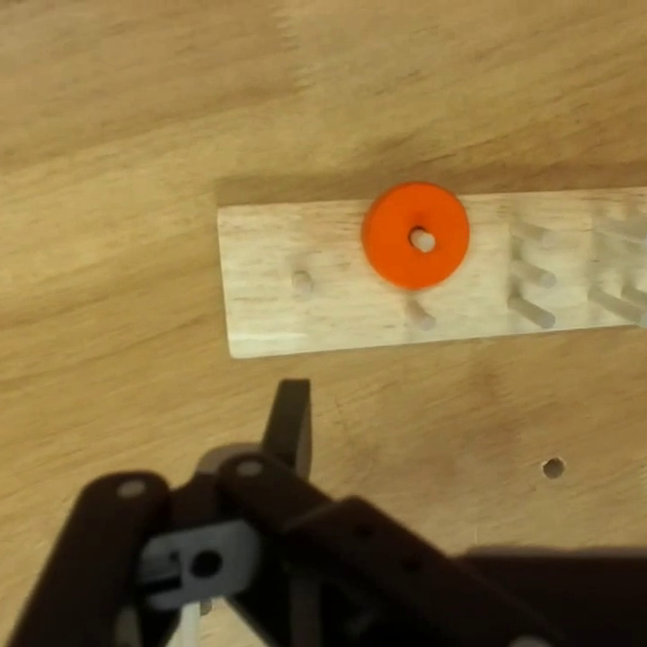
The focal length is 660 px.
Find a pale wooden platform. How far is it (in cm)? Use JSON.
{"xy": [281, 239], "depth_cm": 22.8}
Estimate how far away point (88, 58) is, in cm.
21.2
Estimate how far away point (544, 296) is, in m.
0.252
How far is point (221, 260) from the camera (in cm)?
22.7
